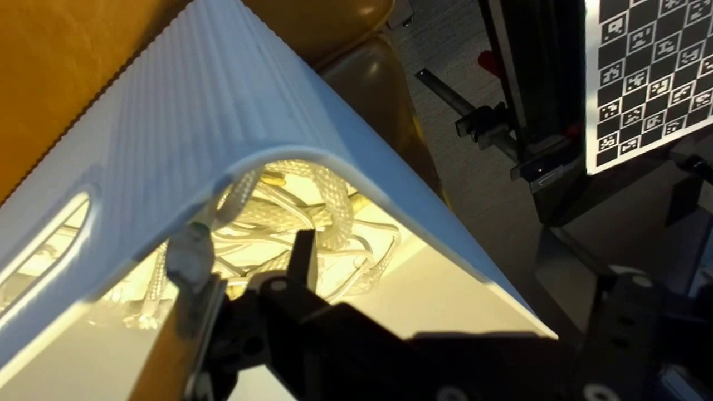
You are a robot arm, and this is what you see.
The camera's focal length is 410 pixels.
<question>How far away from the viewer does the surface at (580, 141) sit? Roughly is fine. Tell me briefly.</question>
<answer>Around 376mm.</answer>
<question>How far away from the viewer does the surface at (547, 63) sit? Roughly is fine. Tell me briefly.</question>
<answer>Around 354mm.</answer>
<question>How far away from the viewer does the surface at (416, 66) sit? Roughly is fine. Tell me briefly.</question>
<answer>Around 1169mm.</answer>
